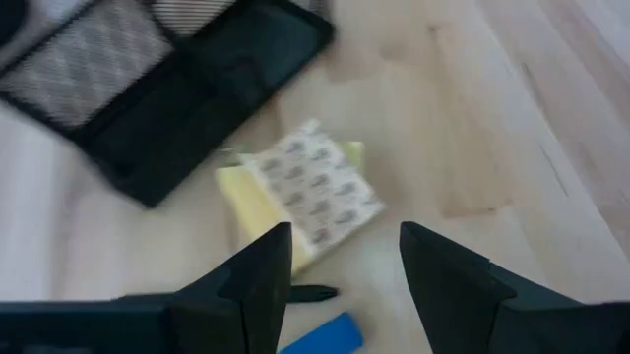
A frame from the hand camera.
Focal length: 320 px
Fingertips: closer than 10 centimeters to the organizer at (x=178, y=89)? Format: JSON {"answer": false}
